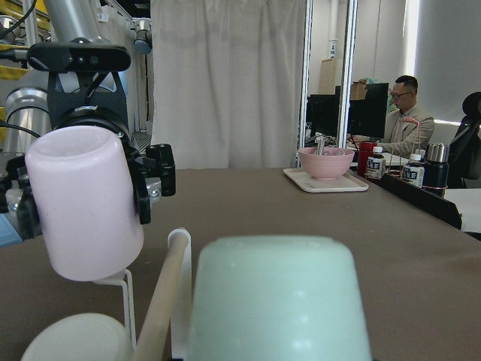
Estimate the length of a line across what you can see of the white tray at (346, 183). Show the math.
Physical size ≈ 25.3 cm
Edges: (291, 178), (367, 187)
Size in pixels = sqrt((367 - 291)^2 + (187 - 178)^2) = 77 px
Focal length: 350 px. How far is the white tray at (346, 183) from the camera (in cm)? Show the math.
Distance from the camera = focal length * physical size / size in pixels = 350 * 25.3 / 77 = 115.0 cm
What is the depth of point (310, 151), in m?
1.322
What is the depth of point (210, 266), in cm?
12.2
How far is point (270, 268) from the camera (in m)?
0.112
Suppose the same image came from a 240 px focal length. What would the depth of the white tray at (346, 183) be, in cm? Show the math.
Distance from the camera = focal length * physical size / size in pixels = 240 * 25.3 / 77 = 78.9 cm
